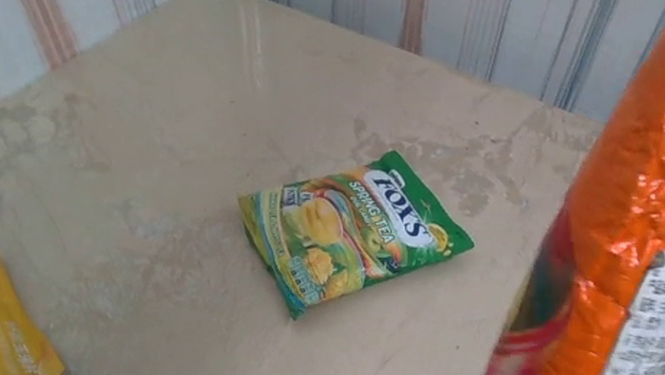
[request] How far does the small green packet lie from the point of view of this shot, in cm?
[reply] The small green packet has a depth from the camera of 45.8 cm.
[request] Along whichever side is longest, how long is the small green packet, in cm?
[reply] The true length of the small green packet, not its pixel size, is 16.3 cm.
